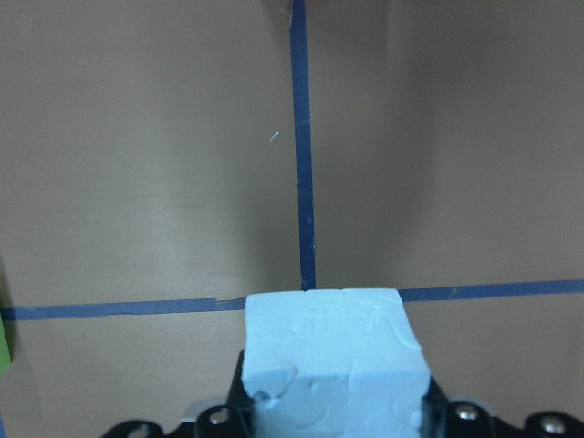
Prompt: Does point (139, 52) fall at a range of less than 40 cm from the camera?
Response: Yes

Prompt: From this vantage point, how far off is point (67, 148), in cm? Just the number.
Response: 29.3

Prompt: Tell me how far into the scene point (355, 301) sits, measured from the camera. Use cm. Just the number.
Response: 17.5

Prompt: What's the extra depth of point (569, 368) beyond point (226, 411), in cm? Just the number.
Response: 22.8

